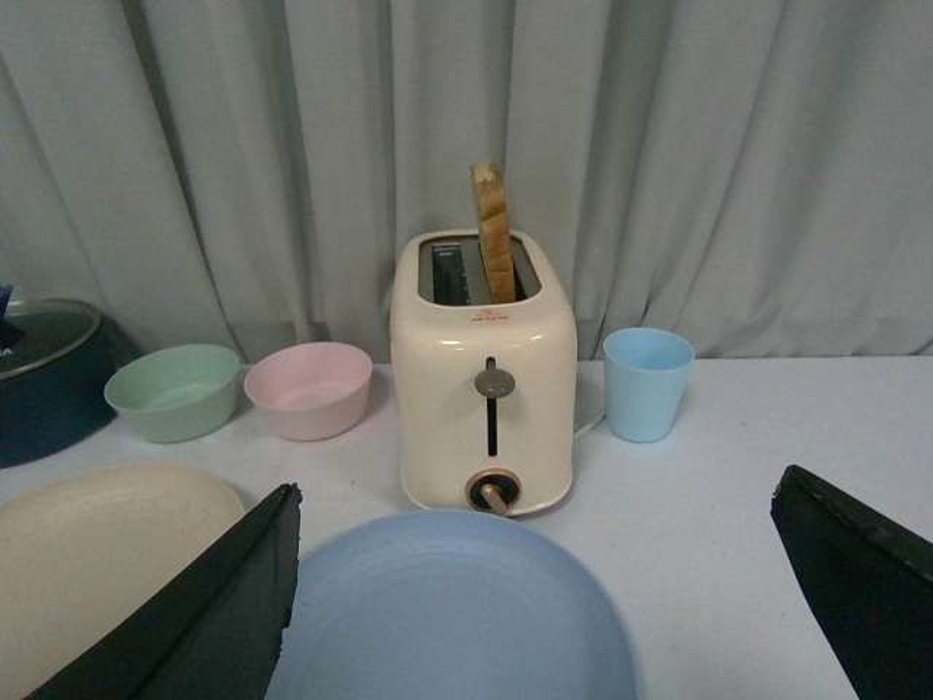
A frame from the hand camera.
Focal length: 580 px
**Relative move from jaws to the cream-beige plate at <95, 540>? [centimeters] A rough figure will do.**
left 28 / down 26 / forward 22

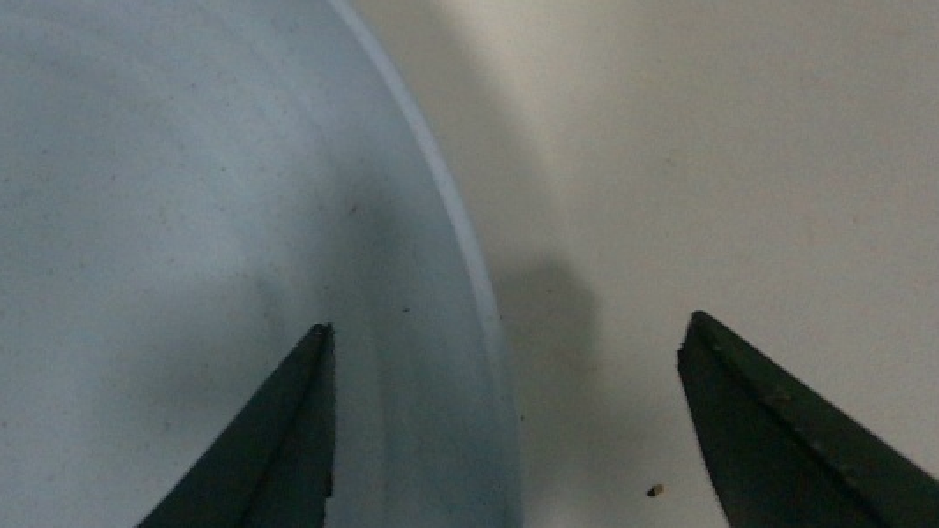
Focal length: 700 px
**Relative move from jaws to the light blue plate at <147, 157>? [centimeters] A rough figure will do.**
left 6 / up 1 / forward 3

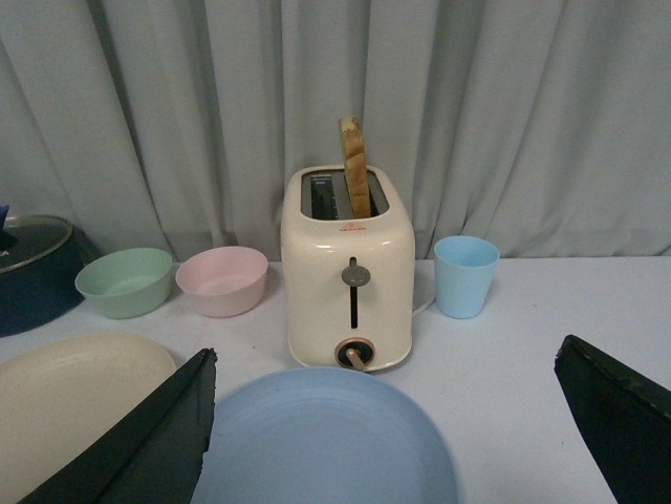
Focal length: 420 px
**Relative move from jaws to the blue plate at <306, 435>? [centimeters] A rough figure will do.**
left 3 / down 25 / forward 16

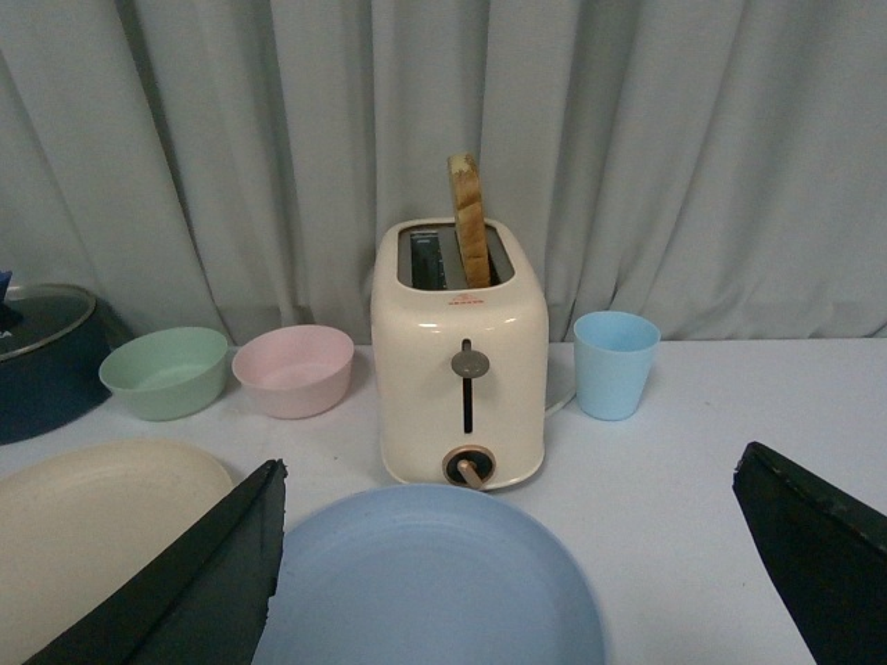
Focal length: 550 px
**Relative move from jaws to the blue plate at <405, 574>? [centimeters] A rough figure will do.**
left 3 / down 25 / forward 16

